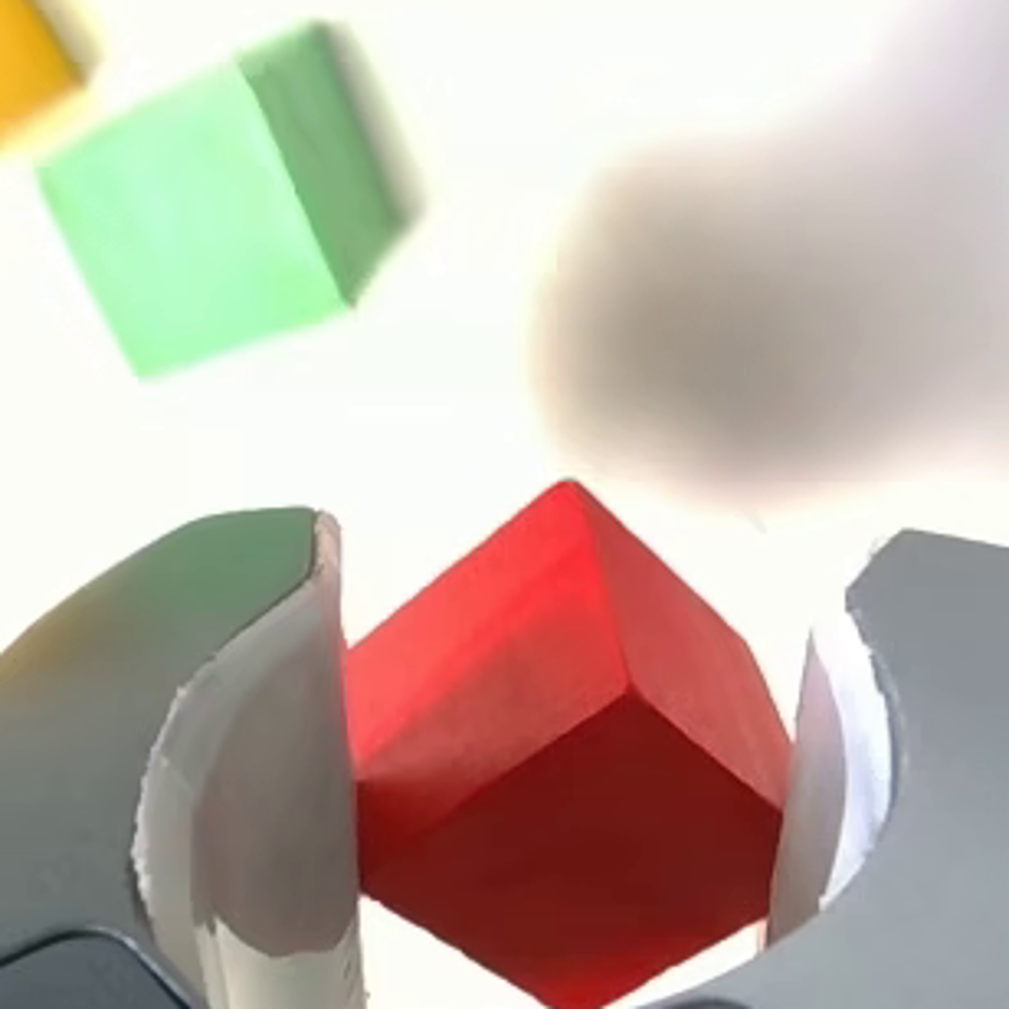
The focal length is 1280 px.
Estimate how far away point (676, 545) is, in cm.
24.6
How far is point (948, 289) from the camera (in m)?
0.21
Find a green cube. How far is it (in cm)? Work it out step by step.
Pixel: (224, 201)
Edge pixels: (176, 90), (296, 330)
Size in pixels = sqrt((296 - 176)**2 + (330 - 90)**2) = 268 px
Real size ~ 3.8 cm
Depth = focal length * real size / size in pixels = 1280 * 3.8 / 268 = 18.1 cm
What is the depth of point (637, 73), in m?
0.20
